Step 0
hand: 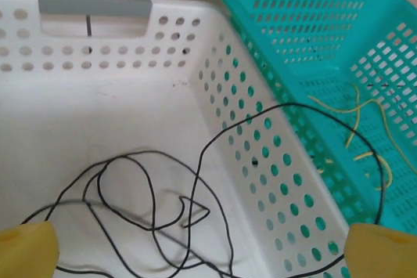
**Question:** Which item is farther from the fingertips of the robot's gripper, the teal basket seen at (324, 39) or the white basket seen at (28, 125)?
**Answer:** teal basket

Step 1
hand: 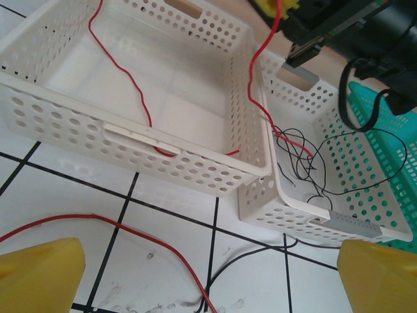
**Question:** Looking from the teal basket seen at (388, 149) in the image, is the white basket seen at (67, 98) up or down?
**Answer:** up

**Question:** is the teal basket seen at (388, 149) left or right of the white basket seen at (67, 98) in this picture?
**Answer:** right

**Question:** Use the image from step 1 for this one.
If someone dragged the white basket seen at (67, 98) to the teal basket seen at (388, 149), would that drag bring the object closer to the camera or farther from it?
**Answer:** farther

